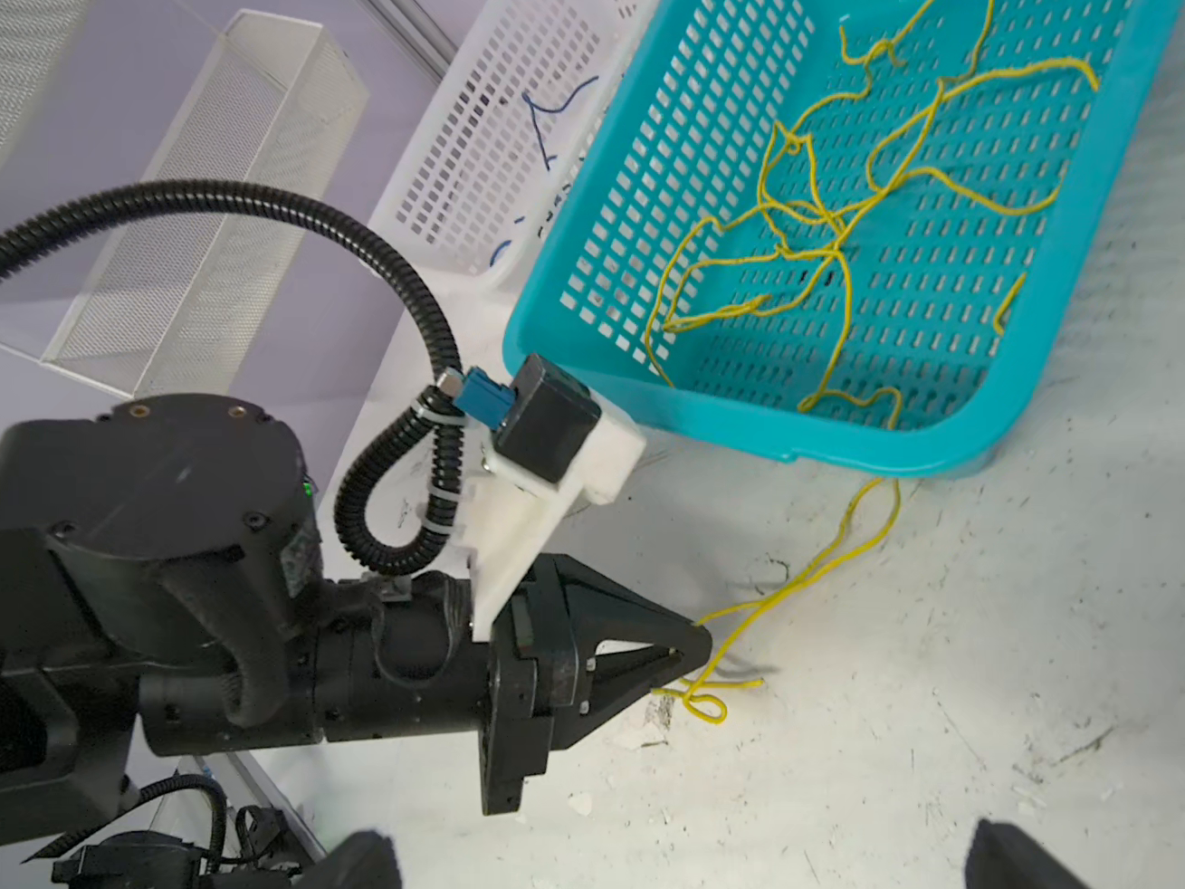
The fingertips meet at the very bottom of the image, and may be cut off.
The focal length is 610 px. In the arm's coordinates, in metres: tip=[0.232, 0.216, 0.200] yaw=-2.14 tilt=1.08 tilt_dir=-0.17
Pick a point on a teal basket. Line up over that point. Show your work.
Teal basket: pixel (736, 57)
Going straight down, the gripper lands at: (957, 849)
Gap right in the image ≈ -0.029 m
Gap up in the image ≈ 0.409 m
Image right, in the arm's axes = (cos(yaw), sin(yaw)) = (cos(-2.14), sin(-2.14)) = (-0.539, -0.842)
Image up, in the arm's axes = (-sin(yaw), cos(yaw)) = (0.842, -0.539)
Move = gap right × image right + gap up × image up = -0.029 × (-0.539, -0.842) + 0.409 × (0.842, -0.539) = (0.360, -0.196) m
Goal = tip + move = (0.232, 0.216) + (0.360, -0.196) = (0.592, 0.020) m
Distance to move = √(0.360² + (-0.196)²) = 0.410 m
Lined up already (within 0.02 m)? 0.410 ≥ 0.02, so no
